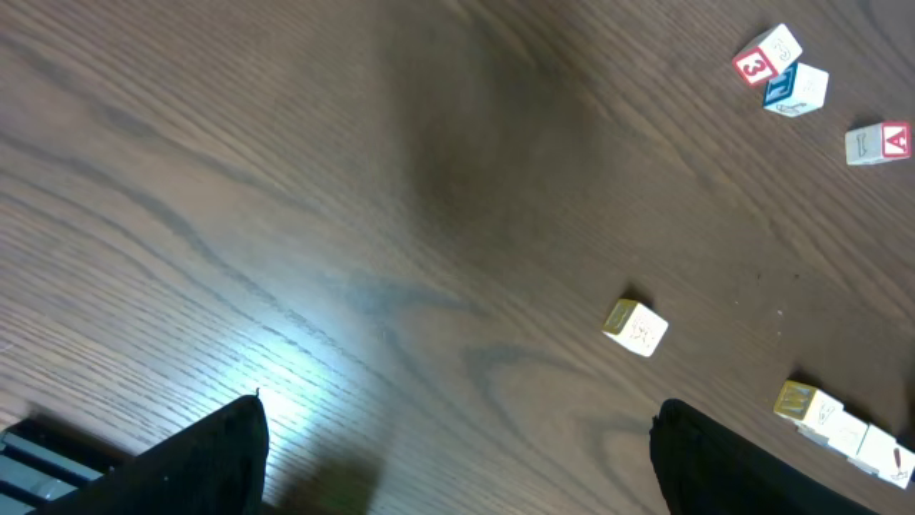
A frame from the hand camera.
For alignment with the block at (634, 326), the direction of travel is right.
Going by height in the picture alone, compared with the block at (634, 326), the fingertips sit lower.
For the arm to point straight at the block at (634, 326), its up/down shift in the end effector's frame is 122 millimeters down.
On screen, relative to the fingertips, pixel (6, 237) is higher.
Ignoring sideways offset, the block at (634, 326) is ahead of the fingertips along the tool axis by 213 millimeters.
